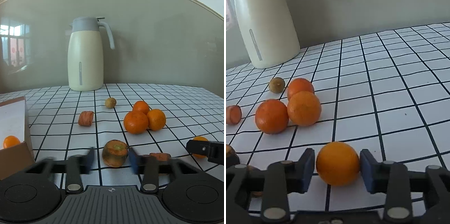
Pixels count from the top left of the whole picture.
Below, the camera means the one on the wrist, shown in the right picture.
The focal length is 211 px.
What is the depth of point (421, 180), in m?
0.085
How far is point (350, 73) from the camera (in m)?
0.343
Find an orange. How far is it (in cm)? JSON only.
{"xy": [338, 163], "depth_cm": 12.7}
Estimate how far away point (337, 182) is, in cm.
12.9
